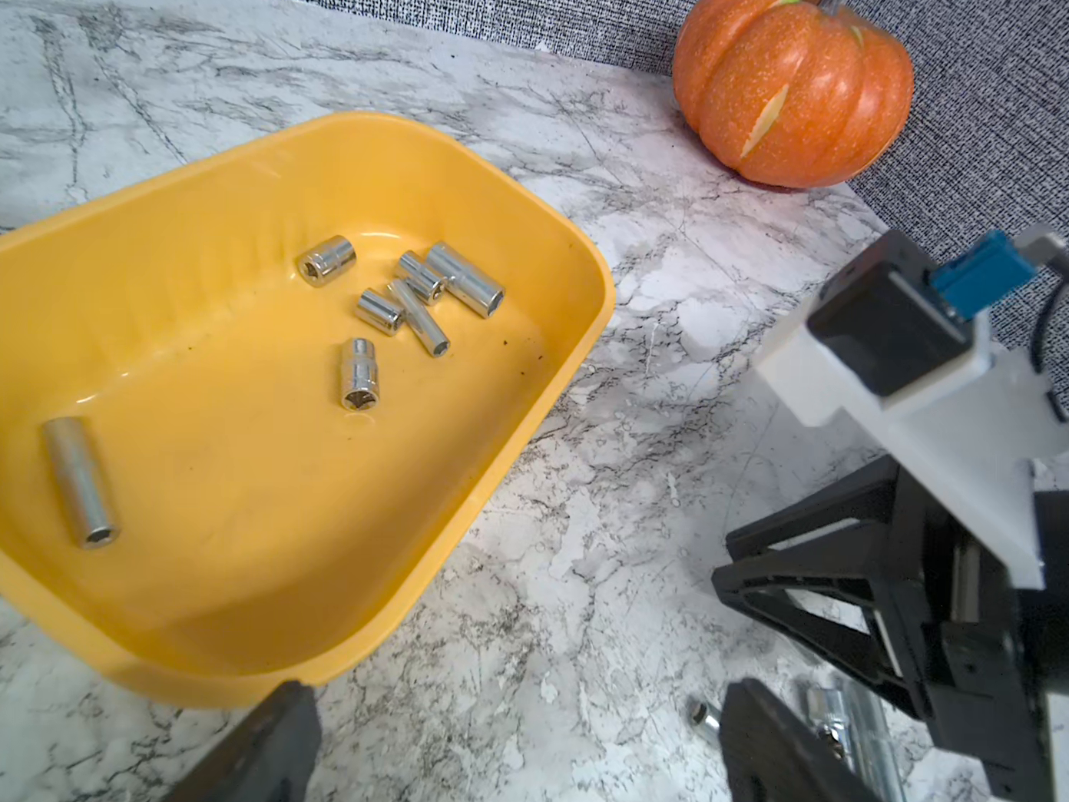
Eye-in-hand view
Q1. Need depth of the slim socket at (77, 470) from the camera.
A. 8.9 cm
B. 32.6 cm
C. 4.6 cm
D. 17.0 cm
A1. D

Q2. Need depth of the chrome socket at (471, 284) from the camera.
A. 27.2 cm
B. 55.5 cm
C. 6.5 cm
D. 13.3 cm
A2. A

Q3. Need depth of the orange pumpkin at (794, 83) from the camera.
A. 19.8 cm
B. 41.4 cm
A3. B

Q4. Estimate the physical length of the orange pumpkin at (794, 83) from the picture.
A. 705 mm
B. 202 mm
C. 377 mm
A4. B

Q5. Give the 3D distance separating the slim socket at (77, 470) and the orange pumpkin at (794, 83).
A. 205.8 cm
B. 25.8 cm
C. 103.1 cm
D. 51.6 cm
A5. D

